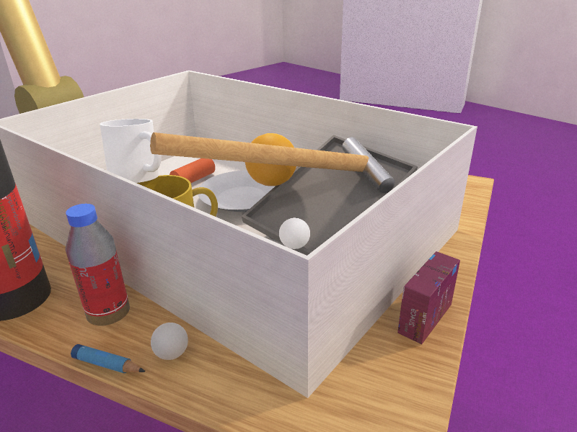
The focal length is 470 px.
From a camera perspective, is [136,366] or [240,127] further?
[240,127]

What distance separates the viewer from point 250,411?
463 millimetres

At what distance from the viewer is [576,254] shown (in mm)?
1762

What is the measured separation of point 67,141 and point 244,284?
53.0 centimetres

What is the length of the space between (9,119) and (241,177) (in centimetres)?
38.6

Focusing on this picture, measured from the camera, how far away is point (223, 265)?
1.547ft

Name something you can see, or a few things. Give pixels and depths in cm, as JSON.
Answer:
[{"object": "ball", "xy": [169, 340], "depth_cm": 50.1}, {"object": "bottle", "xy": [95, 267], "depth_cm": 53.0}, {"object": "marker", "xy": [104, 359], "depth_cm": 50.5}, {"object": "cylinder", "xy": [195, 170], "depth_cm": 88.7}]

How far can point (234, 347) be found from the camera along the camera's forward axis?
52.6 cm

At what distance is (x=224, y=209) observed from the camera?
800 millimetres

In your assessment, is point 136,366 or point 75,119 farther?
point 75,119

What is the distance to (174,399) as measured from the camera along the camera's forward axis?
47.7cm

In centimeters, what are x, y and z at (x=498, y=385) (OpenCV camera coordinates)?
(55.5, 45.0, 125.2)

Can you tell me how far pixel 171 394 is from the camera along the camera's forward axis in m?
0.48

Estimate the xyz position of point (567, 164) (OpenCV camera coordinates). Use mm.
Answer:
(1454, -268, 2459)

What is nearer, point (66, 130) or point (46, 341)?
point (46, 341)

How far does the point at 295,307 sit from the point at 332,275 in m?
0.05

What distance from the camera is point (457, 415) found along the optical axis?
117.7cm

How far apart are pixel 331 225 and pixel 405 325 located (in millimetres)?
174
